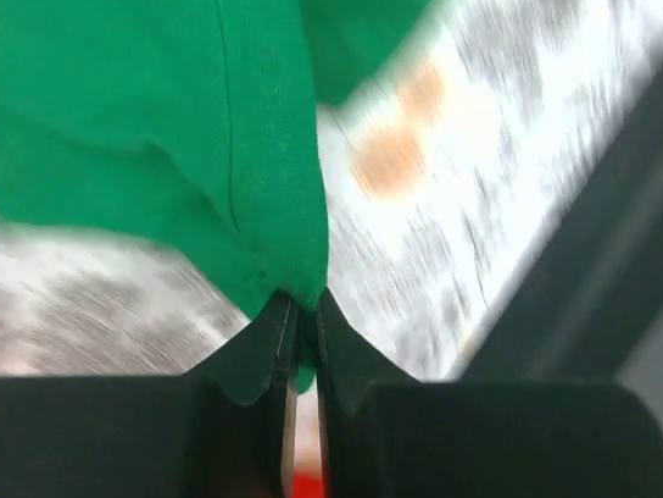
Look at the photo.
Give me the range from the camera to the spot at pixel (70, 425).
(A) 1.6 centimeters (B) 3.1 centimeters
Answer:
B
What's the camera depth reading for the spot at pixel (132, 39)?
(A) 18.6 centimeters (B) 35.1 centimeters
Answer:
A
How far is the spot at pixel (200, 36) from where the picture was taken?
(A) 9.1 centimeters (B) 17.7 centimeters
Answer:
B
Find the depth of the spot at pixel (625, 110).
(A) 28.0 centimeters (B) 122.2 centimeters (C) 58.5 centimeters (D) 255.2 centimeters
Answer:
A
